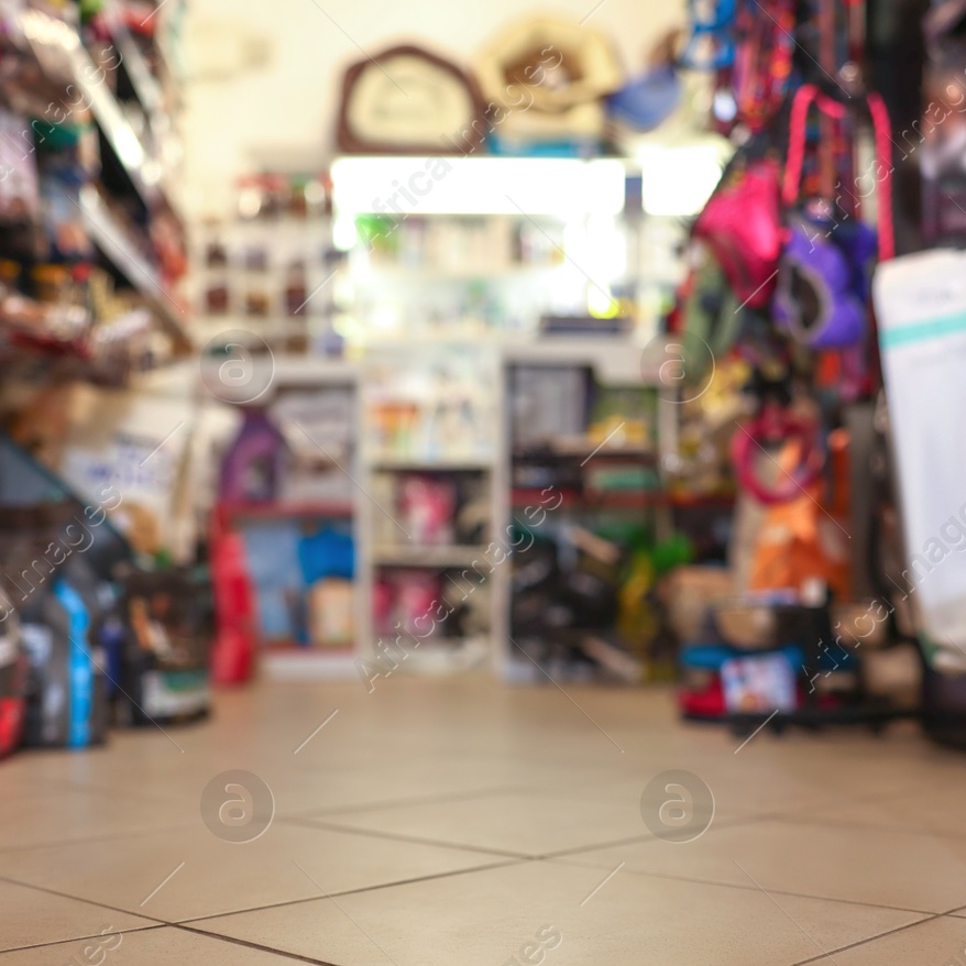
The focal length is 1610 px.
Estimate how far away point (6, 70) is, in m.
2.178
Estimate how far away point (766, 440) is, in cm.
260.6
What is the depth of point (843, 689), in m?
2.331
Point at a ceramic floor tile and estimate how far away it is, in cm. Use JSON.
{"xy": [590, 924], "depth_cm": 111.2}
